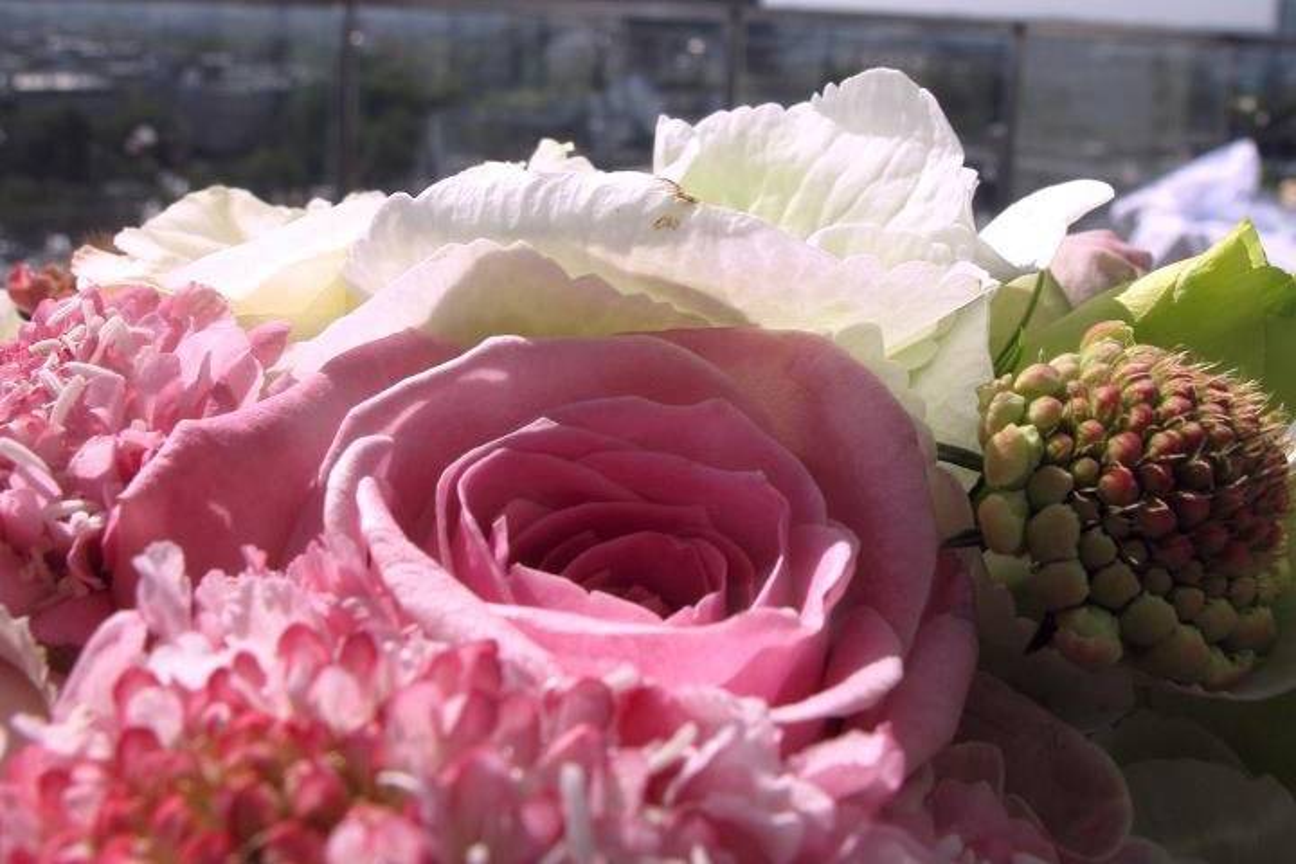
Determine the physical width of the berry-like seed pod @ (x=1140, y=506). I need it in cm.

2.7 cm

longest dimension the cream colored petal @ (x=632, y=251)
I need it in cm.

4.7 cm

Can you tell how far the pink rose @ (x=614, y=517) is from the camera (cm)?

19.7 cm

